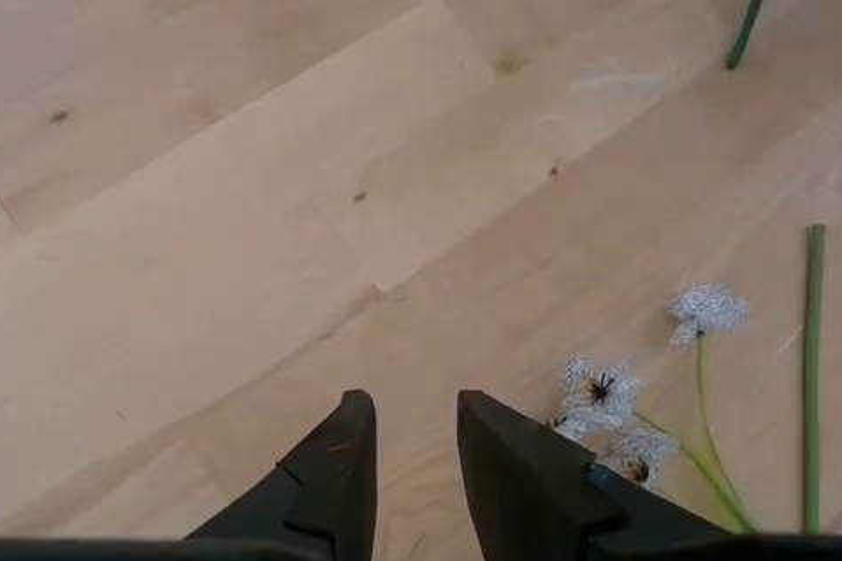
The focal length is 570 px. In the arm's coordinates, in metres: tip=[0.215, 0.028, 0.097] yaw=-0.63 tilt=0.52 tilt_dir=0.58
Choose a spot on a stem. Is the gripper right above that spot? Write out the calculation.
Stem: at (814, 292)
Where the gripper would land: (330, 411)
Gap right in the image: about 0.219 m
Gap up in the image: about 0.052 m
Image right, in the arm's axes = (cos(yaw), sin(yaw)) = (cos(-0.63), sin(-0.63)) = (0.808, -0.589)
Image up, in the arm's axes = (-sin(yaw), cos(yaw)) = (0.589, 0.808)
Move = gap right * image right + gap up * image up = 0.219 * (0.808, -0.589) + 0.052 * (0.589, 0.808) = (0.208, -0.087) m
Target = tip + move = (0.215, 0.028) + (0.208, -0.087) = (0.423, -0.059) m
Distance to move = sqrt(0.208^2 + (-0.087)^2) = 0.225 m
Lined up (within 0.02 m)? 0.225 >= 0.02, so no
